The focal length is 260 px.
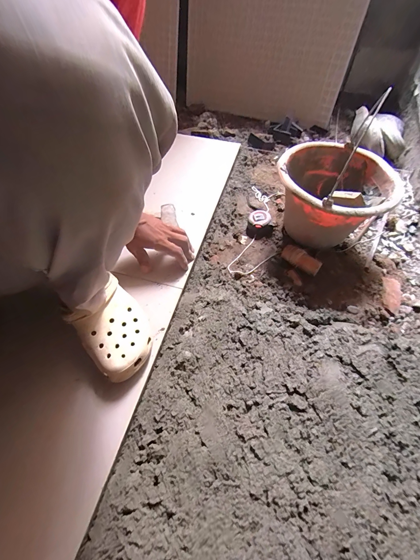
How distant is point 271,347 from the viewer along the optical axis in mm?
464

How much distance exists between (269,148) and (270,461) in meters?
0.906

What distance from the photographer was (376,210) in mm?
476

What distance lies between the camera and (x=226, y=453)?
1.216ft

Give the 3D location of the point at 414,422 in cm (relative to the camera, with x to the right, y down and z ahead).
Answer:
(30.9, 21.5, 39.2)

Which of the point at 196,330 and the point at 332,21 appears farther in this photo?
the point at 332,21

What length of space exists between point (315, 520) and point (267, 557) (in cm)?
7.2

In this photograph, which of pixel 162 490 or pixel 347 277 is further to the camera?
pixel 347 277

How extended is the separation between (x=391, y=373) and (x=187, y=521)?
1.248 feet

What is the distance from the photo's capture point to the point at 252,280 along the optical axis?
0.586 metres

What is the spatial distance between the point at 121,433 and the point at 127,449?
0.088ft

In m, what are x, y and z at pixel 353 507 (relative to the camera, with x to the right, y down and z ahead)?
(0.186, 0.293, 0.335)

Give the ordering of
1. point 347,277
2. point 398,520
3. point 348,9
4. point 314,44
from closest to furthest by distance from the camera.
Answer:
point 398,520 → point 347,277 → point 348,9 → point 314,44

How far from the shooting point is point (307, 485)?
35.3 cm

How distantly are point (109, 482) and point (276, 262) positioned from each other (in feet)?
1.651

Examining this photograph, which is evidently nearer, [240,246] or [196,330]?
[196,330]

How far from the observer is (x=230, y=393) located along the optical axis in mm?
419

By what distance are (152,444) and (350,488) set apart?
27.7cm

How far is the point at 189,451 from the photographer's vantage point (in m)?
0.376

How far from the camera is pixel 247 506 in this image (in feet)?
1.118

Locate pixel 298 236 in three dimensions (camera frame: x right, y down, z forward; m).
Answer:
(0.245, -0.121, 0.721)

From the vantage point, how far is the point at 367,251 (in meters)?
0.637

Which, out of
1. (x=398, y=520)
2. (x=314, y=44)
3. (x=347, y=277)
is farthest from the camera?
(x=314, y=44)
